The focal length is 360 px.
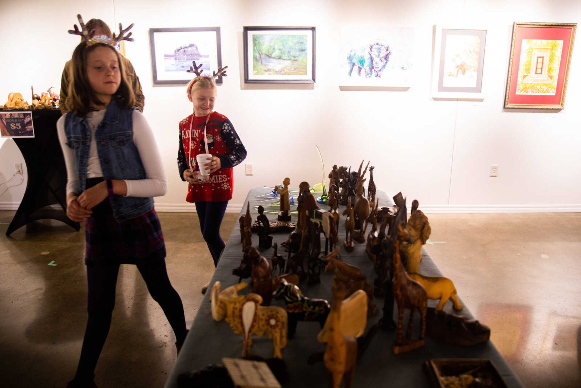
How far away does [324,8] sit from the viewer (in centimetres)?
368

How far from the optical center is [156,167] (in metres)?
1.32

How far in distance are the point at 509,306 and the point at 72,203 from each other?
238 cm

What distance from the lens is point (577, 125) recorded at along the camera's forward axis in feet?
13.1

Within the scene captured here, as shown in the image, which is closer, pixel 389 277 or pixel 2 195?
pixel 389 277

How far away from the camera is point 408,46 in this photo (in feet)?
12.2

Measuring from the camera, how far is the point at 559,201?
13.7ft

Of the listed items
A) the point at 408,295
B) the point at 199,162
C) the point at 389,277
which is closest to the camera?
the point at 408,295

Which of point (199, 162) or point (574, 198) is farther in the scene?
point (574, 198)

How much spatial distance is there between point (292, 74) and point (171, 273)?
237 centimetres

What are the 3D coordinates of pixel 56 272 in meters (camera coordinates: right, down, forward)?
(-1.74, 0.58, 2.68)

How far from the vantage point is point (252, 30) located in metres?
3.72

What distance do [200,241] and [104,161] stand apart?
84.6 inches

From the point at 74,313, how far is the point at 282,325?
182 cm

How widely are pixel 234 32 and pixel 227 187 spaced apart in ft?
7.72

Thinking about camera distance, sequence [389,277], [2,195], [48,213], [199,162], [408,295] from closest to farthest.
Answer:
[408,295]
[389,277]
[199,162]
[48,213]
[2,195]

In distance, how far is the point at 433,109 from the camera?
390cm

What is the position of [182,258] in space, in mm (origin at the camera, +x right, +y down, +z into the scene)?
(-873, 524, 2930)

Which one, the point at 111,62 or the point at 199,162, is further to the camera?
the point at 199,162

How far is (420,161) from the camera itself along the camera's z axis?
4035 mm

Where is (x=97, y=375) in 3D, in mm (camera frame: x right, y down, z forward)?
(-883, 830, 1652)

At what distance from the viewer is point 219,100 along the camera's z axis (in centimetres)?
393

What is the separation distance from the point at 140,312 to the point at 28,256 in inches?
58.7
